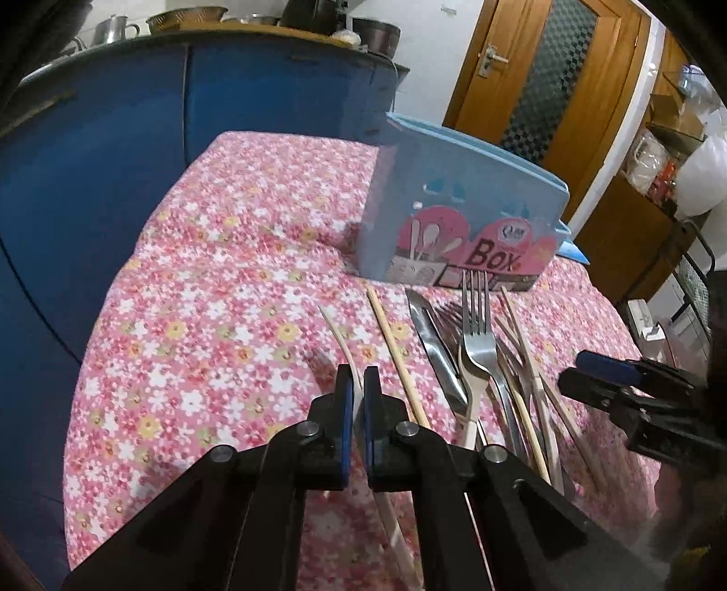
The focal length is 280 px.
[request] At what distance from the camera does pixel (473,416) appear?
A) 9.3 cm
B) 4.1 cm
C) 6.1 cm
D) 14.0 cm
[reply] D)
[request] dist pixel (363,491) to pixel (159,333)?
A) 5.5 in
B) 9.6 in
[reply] A)
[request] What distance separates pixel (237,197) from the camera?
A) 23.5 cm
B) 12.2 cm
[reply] A)
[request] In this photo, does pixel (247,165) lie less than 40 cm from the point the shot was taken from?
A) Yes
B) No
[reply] A)
